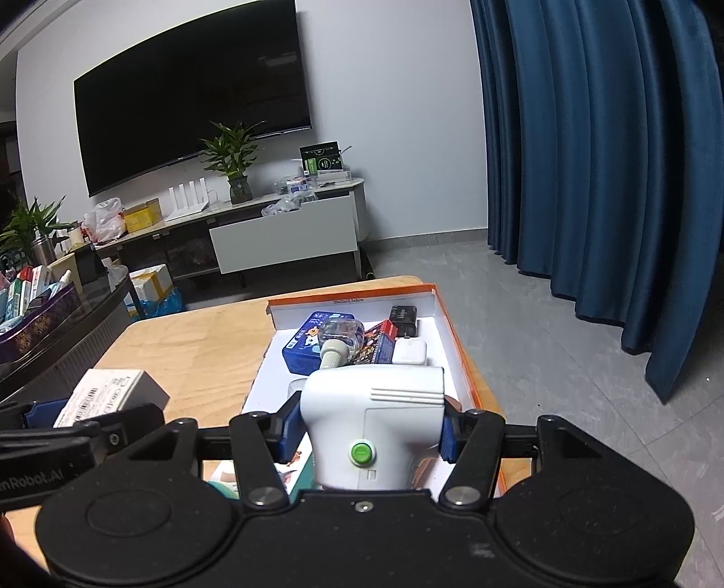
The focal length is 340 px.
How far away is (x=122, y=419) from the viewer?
0.13m

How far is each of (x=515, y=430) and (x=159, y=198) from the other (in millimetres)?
2067

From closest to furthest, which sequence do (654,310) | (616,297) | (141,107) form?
(654,310) → (616,297) → (141,107)

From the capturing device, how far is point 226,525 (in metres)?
0.05

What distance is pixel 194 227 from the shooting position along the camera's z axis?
143.4 cm

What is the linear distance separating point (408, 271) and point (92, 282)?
4.380 feet

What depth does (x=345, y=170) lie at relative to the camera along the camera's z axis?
154.8 cm

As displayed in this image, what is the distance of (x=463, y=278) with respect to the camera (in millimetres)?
1475

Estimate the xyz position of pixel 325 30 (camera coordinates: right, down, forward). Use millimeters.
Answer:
(-200, -1486, 1264)

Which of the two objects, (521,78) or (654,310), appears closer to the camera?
(654,310)

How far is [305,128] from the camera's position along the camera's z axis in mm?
1484

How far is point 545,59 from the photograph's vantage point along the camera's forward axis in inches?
35.45

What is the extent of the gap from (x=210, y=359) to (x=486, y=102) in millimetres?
1683

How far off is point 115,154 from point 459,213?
2.06 metres

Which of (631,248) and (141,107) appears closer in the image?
(631,248)

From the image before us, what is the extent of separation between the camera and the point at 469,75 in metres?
1.40

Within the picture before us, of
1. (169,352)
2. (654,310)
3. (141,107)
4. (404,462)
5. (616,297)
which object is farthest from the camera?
(141,107)

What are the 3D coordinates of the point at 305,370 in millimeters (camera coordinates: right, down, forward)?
(-65, 59, 368)

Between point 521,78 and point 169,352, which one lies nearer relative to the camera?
point 169,352

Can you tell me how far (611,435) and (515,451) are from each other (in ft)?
2.71

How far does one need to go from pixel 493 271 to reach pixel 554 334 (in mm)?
566

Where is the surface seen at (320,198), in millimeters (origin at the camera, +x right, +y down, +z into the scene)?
(-186, -507, 1373)

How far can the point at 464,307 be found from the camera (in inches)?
49.61
